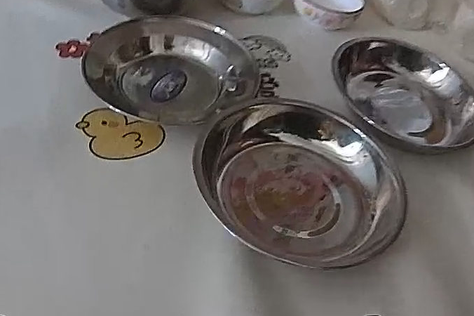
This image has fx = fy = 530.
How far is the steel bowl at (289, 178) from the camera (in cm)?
41.3
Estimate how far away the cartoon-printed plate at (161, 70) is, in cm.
48.5
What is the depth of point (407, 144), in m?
0.442
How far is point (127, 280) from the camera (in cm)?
35.3
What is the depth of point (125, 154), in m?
0.424
